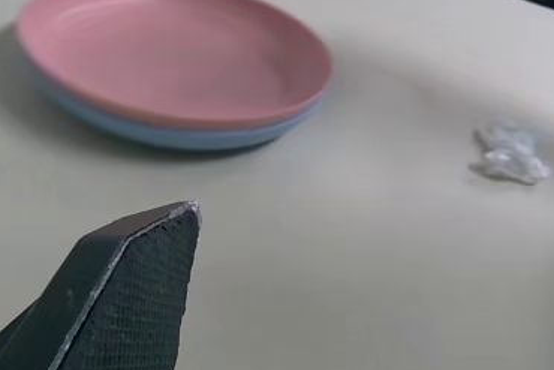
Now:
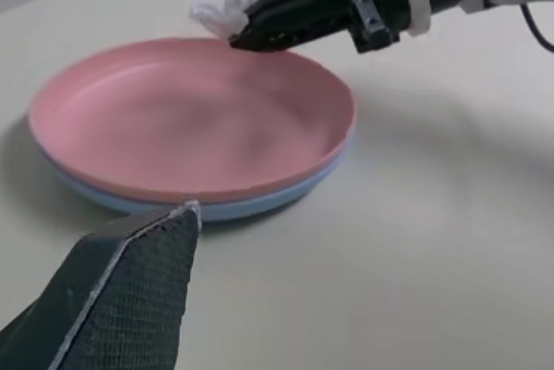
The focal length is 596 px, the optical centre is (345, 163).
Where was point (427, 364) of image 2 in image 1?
[364, 302]
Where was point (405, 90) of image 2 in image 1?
[385, 62]
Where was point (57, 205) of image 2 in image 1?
[34, 108]
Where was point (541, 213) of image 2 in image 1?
[493, 191]
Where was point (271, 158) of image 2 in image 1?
[248, 99]
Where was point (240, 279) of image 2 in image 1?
[201, 201]
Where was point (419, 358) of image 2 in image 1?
[358, 295]
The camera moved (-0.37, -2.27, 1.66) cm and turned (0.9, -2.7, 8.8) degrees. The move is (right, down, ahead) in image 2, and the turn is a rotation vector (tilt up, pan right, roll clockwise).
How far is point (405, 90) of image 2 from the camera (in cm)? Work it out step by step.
In image 1: (385, 62)
Lens distortion: small
With the camera's turn undone = (385, 62) rotated by (-0.9, 2.7, -8.8) degrees = (398, 64)
Parallax in y = 64 − 90 = -26 px
Pixels from centre = 64 − 163 = -99 px
Depth = (focal length × move down − pixels from centre × move ahead) ÷ parallax = (596 × (-2.27) − (-99) × 1.66) ÷ (-26) = (-1352.92 − (-164.34)) ÷ (-26) = -1188.58 ÷ (-26) = 45.7 cm
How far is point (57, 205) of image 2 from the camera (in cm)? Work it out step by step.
In image 1: (34, 108)
Lens distortion: small
With the camera's turn undone = (34, 108) rotated by (-0.9, 2.7, -8.8) degrees = (65, 163)
Parallax in y = 163 − 205 = -42 px
Pixels from centre = 163 − 163 = 0 px
Depth = (focal length × move down − pixels from centre × move ahead) ÷ parallax = (596 × (-2.27) − 0 × 1.66) ÷ (-42) = (-1352.92 − 0) ÷ (-42) = -1352.92 ÷ (-42) = 32.2 cm
